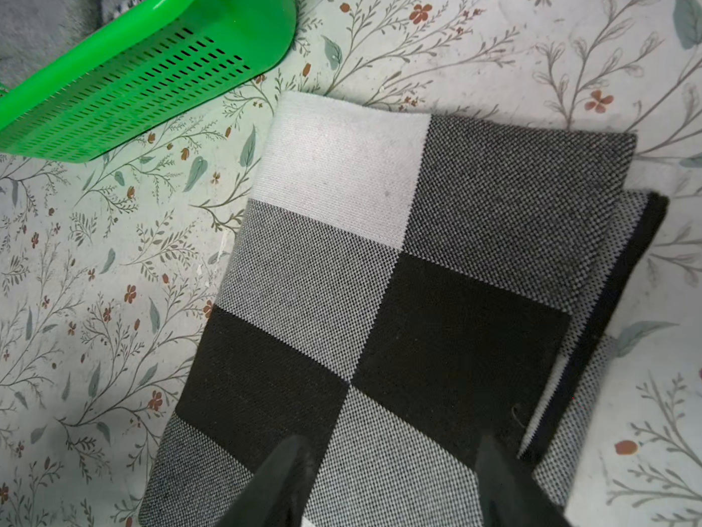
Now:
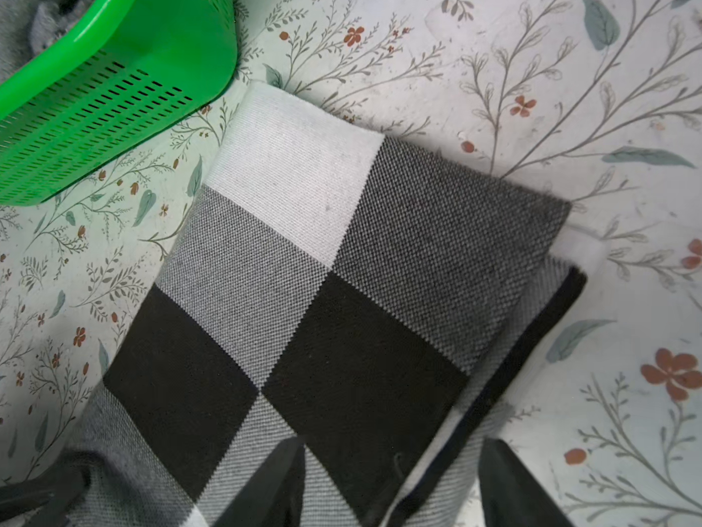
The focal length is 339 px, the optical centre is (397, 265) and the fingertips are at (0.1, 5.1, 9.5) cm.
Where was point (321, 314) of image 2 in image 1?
[400, 295]
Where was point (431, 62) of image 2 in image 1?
[502, 47]
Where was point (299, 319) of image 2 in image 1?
[377, 305]
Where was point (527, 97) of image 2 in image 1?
[604, 92]
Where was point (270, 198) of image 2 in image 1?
[323, 197]
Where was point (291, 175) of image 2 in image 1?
[341, 171]
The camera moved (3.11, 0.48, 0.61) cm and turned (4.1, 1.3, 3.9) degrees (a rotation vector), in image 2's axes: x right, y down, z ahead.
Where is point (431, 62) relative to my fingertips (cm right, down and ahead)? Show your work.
Match in image 1: (502, 47)
Lens distortion: small
With the camera's turn undone = (502, 47) rotated by (-4.1, -1.3, -3.9) degrees = (476, 75)
Disparity in x = 476 - 431 = 45 px
Pixels from centre = 476 - 397 = 79 px
Depth = (focal length * move right - pixels from centre * move ahead) / disparity = (339 * 3.11 - 79 * 0.61) / 45 = (1054.29 - 48.19) / 45 = 1006.1 / 45 = 22.4 cm
Right of the camera ≈ 2.2 cm
Down from the camera ≈ -12.5 cm
Offset = (right, down, depth) - fingertips = (2.2, -12.5, 22.4) - (0.1, 5.1, 9.5) = (2.1, -17.6, 12.9) cm
Would closing now pinch that exact spot? no
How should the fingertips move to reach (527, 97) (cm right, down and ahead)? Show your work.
Match in image 1: (604, 92)
Lens distortion: small
With the camera's turn undone = (604, 92) rotated by (-4.1, -1.3, -3.9) degrees = (576, 111)
Disparity in x = 576 - 527 = 49 px
Pixels from centre = 576 - 397 = 179 px
Depth = (focal length * move right - pixels from centre * move ahead) / disparity = (339 * 3.11 - 179 * 0.61) / 49 = (1054.29 - 109.19) / 49 = 945.1 / 49 = 19.3 cm
Right of the camera ≈ 7.4 cm
Down from the camera ≈ -8.9 cm
Offset = (right, down, depth) - fingertips = (7.4, -8.9, 19.3) - (0.1, 5.1, 9.5) = (7.3, -14.0, 9.8) cm
Would closing now pinch that exact spot? no
